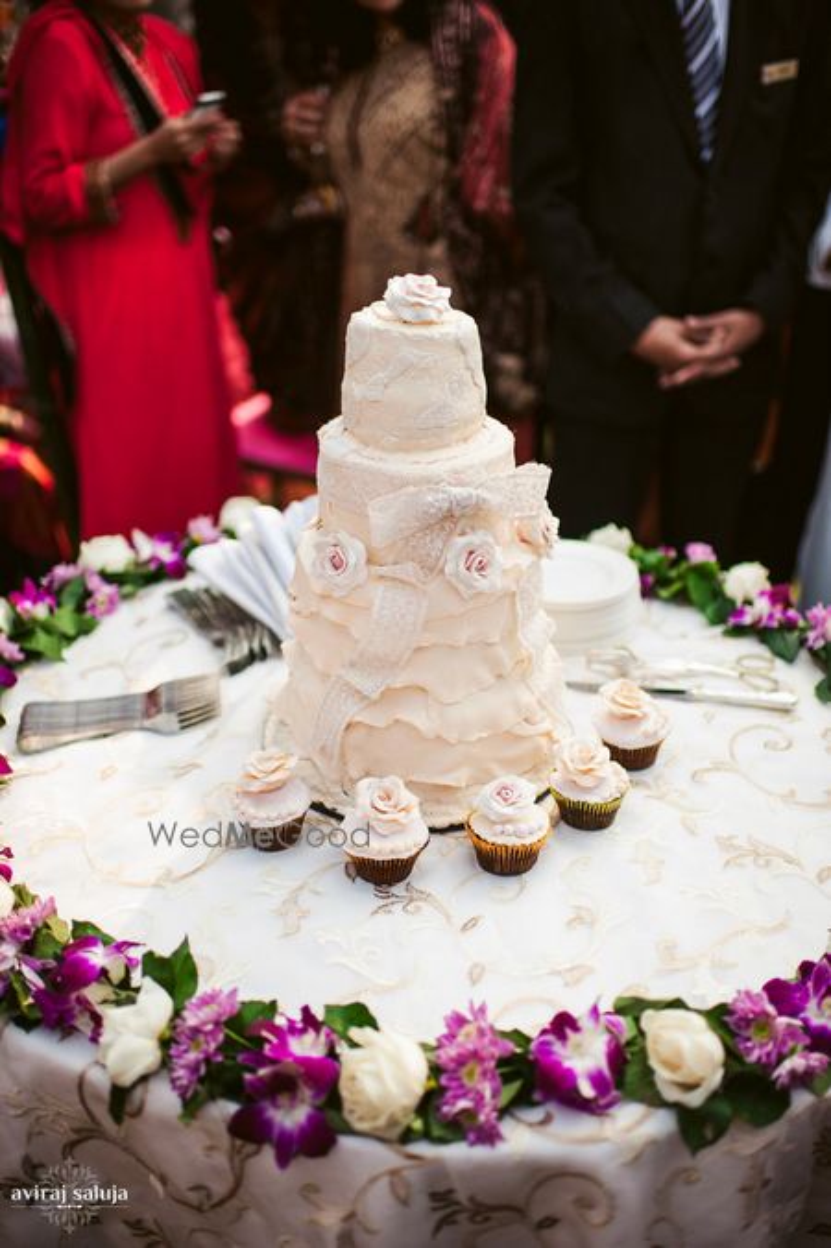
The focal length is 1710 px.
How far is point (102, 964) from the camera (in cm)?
124.3
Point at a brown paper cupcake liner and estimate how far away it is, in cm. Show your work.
Pixel: (505, 855)
Endpoints: (475, 852), (538, 857)
Size in the image = sqrt((538 - 475)^2 + (857 - 852)^2) = 63 px
Physical size: about 5.0 cm
Distance = focal length * physical size / size in the image = 1710 * 5.0 / 63 = 135.7 cm
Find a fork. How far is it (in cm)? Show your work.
Pixel: (120, 713)
Endpoints: (17, 732), (218, 696)
Size in the image = sqrt((218 - 17)^2 + (732 - 696)^2) = 204 px
Physical size: about 18.3 cm
Distance = focal length * physical size / size in the image = 1710 * 18.3 / 204 = 153.4 cm
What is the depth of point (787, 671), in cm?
161.2
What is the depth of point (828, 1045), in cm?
120.4
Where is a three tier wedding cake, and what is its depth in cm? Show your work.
Pixel: (421, 575)
Endpoints: (418, 279), (433, 826)
Size in the image = sqrt((433 - 418)^2 + (826 - 279)^2) = 547 px
Physical size: about 43.6 cm
Distance = focal length * physical size / size in the image = 1710 * 43.6 / 547 = 136.3 cm
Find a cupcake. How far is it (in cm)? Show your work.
Pixel: (385, 829)
Endpoints: (385, 778), (385, 883)
Size in the image = 883 - 778 = 105 px
Physical size: about 8.2 cm
Distance = focal length * physical size / size in the image = 1710 * 8.2 / 105 = 133.5 cm
